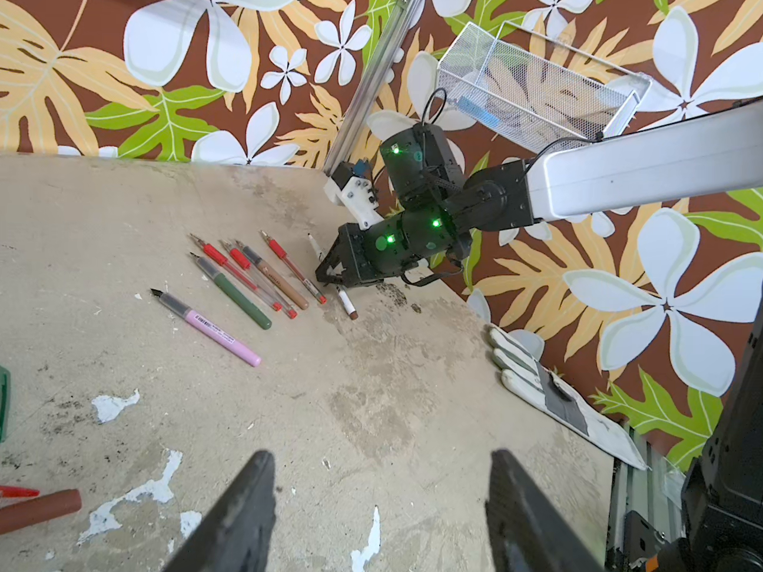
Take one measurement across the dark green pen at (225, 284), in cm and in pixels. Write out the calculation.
Real size: about 12.5 cm
Opposite edges: (192, 252), (269, 328)
Size in pixels = sqrt((269 - 192)^2 + (328 - 252)^2) = 108 px
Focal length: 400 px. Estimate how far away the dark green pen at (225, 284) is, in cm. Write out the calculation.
Distance = focal length * real size / size in pixels = 400 * 12.5 / 108 = 46.3 cm
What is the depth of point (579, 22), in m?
0.62
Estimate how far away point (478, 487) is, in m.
0.40
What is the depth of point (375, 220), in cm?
50.0
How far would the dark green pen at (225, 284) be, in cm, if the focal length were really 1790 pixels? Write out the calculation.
Distance = focal length * real size / size in pixels = 1790 * 12.5 / 108 = 207.2 cm
